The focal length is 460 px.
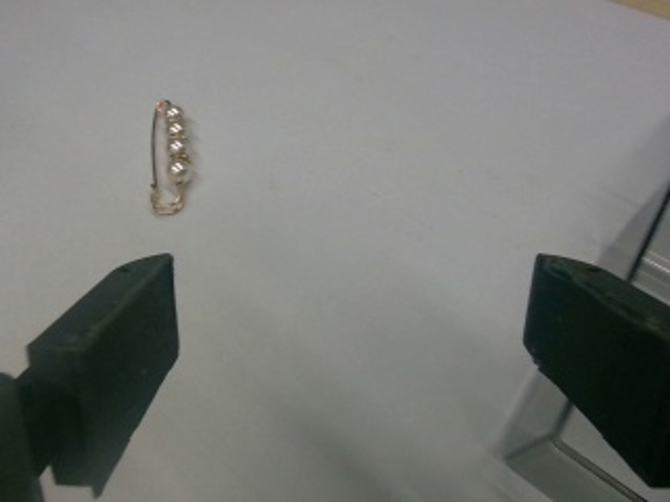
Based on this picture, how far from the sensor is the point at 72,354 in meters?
0.061

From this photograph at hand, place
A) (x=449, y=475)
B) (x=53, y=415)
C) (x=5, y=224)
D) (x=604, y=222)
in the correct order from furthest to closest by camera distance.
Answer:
(x=604, y=222), (x=5, y=224), (x=449, y=475), (x=53, y=415)

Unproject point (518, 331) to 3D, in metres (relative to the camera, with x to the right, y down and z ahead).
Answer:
(0.070, 0.031, 0.178)

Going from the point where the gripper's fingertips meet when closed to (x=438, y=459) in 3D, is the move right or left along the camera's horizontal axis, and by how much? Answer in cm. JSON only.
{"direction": "right", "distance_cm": 3.1}

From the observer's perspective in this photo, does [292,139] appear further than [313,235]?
Yes

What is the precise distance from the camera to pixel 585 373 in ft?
0.272

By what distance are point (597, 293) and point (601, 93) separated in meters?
0.241

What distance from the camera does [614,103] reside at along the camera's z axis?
26.6 cm

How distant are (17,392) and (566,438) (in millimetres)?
160

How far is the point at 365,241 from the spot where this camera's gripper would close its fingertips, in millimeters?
88

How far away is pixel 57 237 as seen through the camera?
19.0 cm

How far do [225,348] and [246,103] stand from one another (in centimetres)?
14.4

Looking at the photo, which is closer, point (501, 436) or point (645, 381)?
point (645, 381)

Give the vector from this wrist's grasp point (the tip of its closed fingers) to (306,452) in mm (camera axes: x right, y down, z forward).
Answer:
(-12, 59, 35)

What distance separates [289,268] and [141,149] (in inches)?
4.12

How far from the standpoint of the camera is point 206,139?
0.759 ft

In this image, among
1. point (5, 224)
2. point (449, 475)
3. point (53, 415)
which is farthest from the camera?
point (5, 224)

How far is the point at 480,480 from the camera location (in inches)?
5.77

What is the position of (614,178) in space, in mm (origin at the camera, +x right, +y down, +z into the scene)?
(137, -36, 230)

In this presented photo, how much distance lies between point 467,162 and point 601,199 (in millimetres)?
64

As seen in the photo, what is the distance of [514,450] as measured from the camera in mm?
153

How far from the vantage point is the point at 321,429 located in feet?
0.500

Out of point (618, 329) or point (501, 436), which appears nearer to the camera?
point (618, 329)

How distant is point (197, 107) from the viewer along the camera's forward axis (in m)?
0.245

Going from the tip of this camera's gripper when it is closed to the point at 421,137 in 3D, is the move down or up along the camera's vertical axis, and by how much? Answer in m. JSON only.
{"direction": "up", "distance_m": 0.066}

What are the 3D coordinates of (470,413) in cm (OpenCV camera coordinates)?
(4.6, 5.6, 15.9)

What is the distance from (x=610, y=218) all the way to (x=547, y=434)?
0.365 feet
